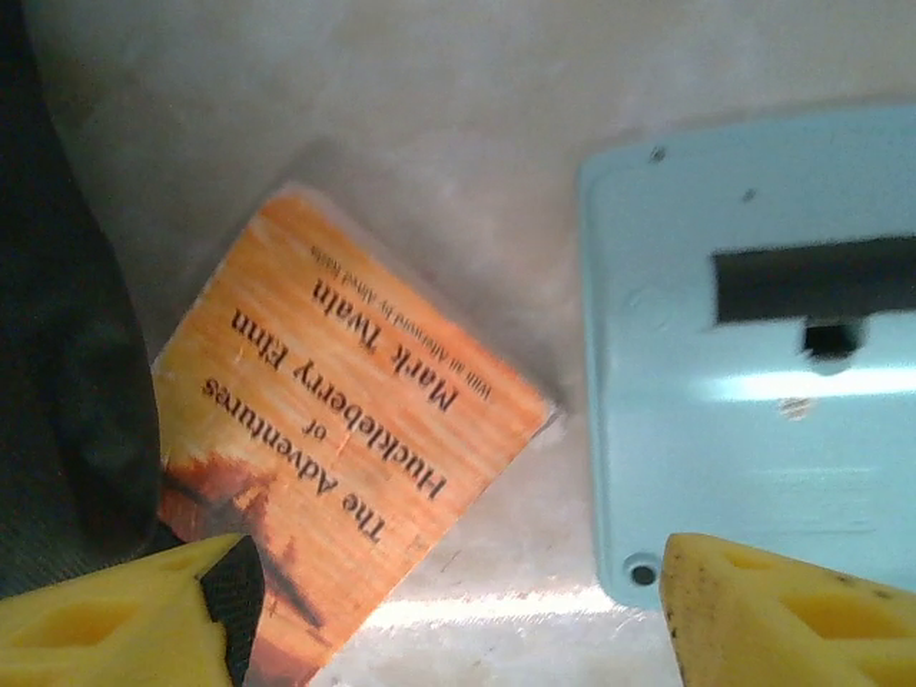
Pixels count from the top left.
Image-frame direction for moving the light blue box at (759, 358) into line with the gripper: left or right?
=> Left.
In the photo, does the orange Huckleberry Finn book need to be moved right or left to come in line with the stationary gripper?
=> Right.
